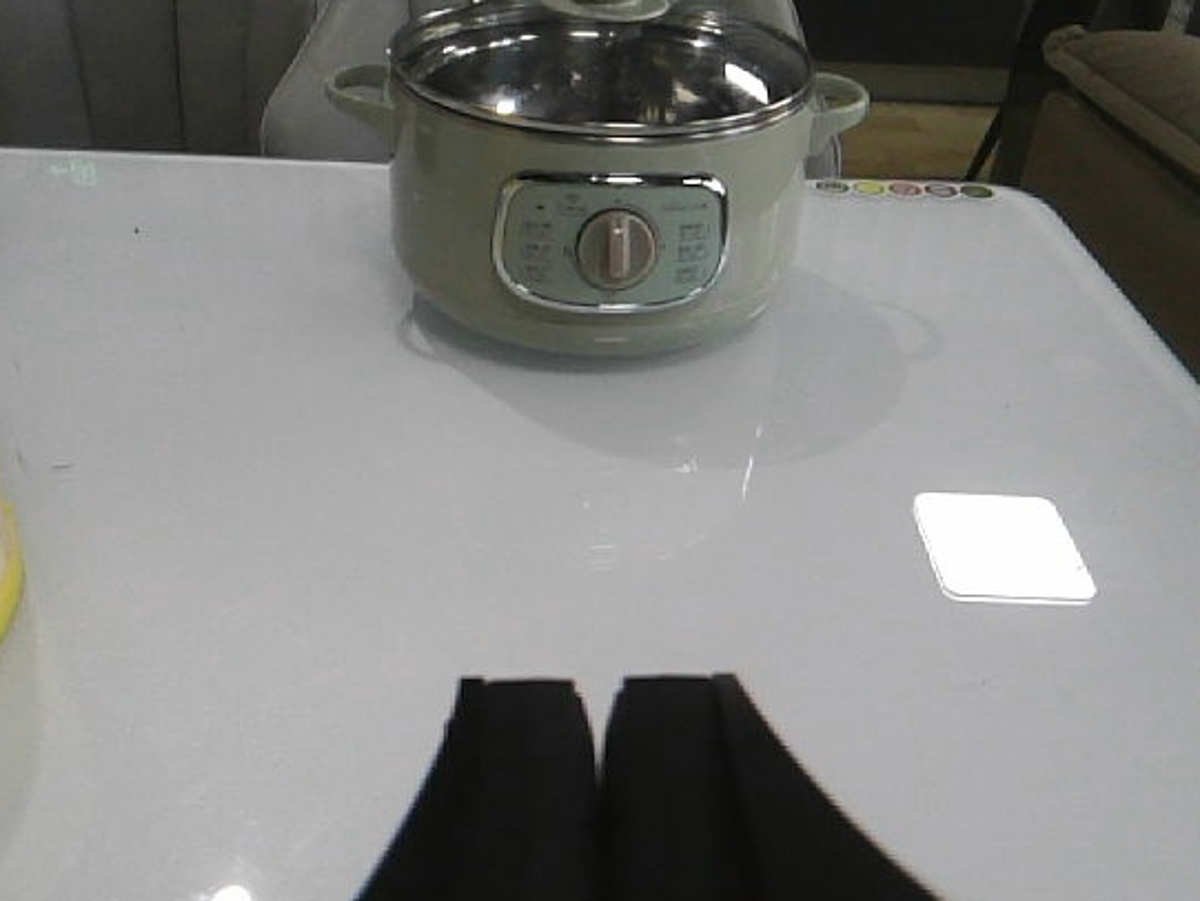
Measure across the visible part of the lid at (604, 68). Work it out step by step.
Actual size ~ 22.9 cm
Endpoints: (393, 66), (810, 71)
Apparent size = sqrt((810 - 393)**2 + (71 - 66)**2) = 417 px
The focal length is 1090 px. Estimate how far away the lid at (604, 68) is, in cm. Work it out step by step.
Distance from the camera = focal length * actual size / apparent size = 1090 * 22.9 / 417 = 59.9 cm
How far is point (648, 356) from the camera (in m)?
0.636
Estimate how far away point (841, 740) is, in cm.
41.0
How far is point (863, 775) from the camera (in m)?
0.399
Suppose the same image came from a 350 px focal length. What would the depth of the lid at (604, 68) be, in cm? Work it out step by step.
Distance from the camera = focal length * actual size / apparent size = 350 * 22.9 / 417 = 19.2 cm
